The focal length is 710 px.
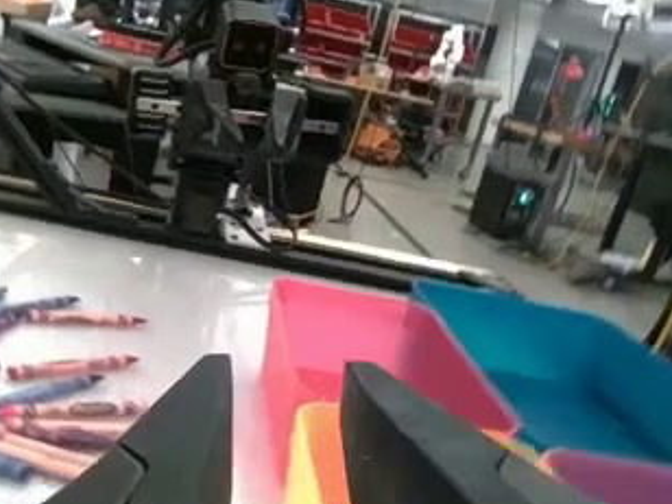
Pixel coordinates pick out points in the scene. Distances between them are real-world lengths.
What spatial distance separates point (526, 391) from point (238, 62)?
353mm

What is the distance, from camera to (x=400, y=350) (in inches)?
20.72

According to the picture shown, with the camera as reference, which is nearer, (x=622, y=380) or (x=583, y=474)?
(x=583, y=474)

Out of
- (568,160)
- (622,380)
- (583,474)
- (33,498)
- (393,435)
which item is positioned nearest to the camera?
(393,435)

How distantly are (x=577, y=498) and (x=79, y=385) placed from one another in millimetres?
338

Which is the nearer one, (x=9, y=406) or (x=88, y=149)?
(x=9, y=406)

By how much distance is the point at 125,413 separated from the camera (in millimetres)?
357

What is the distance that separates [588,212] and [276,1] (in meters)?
3.65

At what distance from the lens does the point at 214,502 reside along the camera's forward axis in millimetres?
75

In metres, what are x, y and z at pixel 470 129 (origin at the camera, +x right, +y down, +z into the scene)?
(0.781, -0.731, 4.437)

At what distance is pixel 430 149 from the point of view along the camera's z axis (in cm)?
446.1

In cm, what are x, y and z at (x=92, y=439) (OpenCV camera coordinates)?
(-11.6, 9.0, 32.2)

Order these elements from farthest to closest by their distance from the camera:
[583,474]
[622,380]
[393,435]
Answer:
[622,380] → [583,474] → [393,435]

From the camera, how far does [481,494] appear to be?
0.07m

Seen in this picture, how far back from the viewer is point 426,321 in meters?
0.51

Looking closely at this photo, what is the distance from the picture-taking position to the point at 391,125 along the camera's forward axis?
4.41 m

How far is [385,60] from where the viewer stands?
14.011ft

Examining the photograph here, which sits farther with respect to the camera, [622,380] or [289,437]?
[622,380]

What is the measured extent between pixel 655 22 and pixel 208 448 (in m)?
4.69

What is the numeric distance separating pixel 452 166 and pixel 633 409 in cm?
400.1

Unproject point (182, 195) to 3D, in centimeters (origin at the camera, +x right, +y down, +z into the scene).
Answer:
(-14.0, -5.1, 63.1)

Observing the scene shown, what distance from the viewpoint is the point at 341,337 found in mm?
514

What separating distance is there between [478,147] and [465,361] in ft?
13.56
